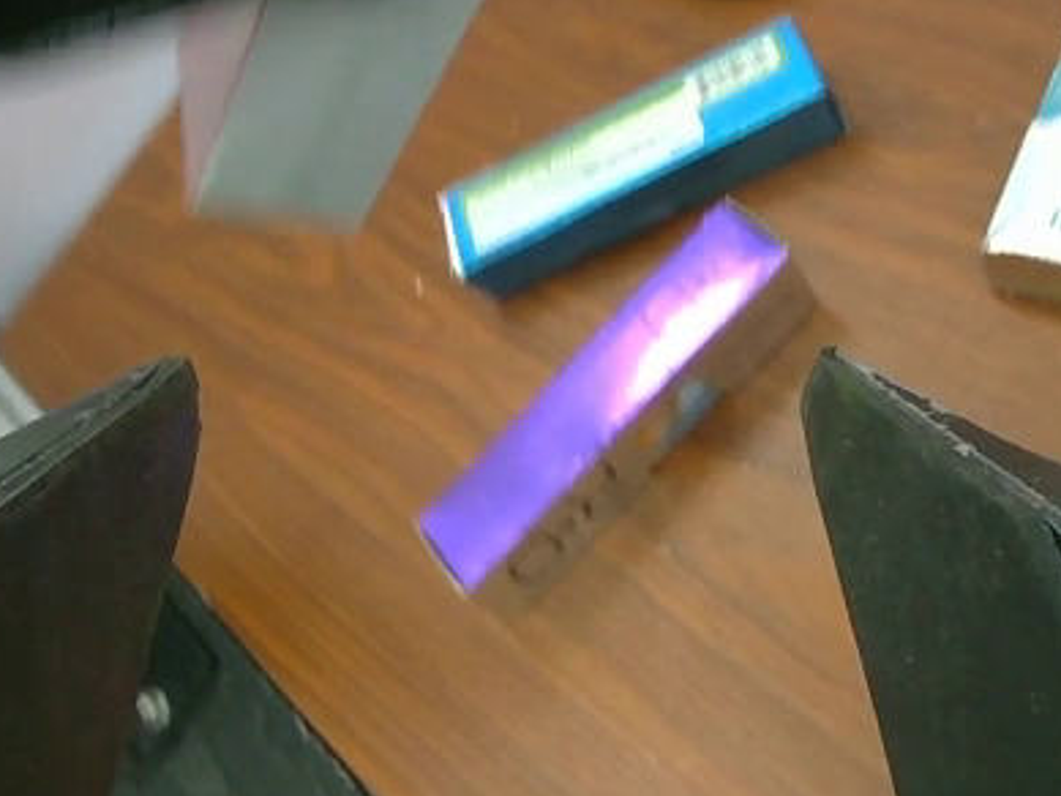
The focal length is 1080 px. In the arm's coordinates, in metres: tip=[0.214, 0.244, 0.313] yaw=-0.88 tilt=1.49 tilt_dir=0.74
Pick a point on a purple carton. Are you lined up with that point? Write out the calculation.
Purple carton: pixel (724, 301)
Spot straight below the gripper: (938, 736)
Offset right in the picture ≈ -0.038 m
Offset up in the picture ≈ 0.155 m
Picture right, in the arm's axes = (cos(yaw), sin(yaw)) = (cos(-0.88), sin(-0.88)) = (0.637, -0.771)
Picture up, in the arm's axes = (-sin(yaw), cos(yaw)) = (0.771, 0.637)
Move = offset right * picture right + offset up * picture up = -0.038 * (0.637, -0.771) + 0.155 * (0.771, 0.637) = (0.095, 0.128) m
Goal = tip + move = (0.214, 0.244) + (0.095, 0.128) = (0.309, 0.372) m
Length of the move = sqrt(0.095^2 + 0.128^2) = 0.159 m
Lined up (within 0.02 m)? 0.159 >= 0.02, so no
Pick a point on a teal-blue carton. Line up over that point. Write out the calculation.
Teal-blue carton: pixel (754, 104)
Spot straight below the gripper: (938, 736)
Offset right in the picture ≈ -0.014 m
Offset up in the picture ≈ 0.250 m
Picture right, in the arm's axes = (cos(yaw), sin(yaw)) = (cos(-0.88), sin(-0.88)) = (0.637, -0.771)
Picture up, in the arm's axes = (-sin(yaw), cos(yaw)) = (0.771, 0.637)
Move = offset right * picture right + offset up * picture up = -0.014 * (0.637, -0.771) + 0.250 * (0.771, 0.637) = (0.184, 0.170) m
Goal = tip + move = (0.214, 0.244) + (0.184, 0.170) = (0.398, 0.414) m
Length of the move = sqrt(0.184^2 + 0.170^2) = 0.251 m
Already lined up (within 0.02 m)? 0.251 >= 0.02, so no
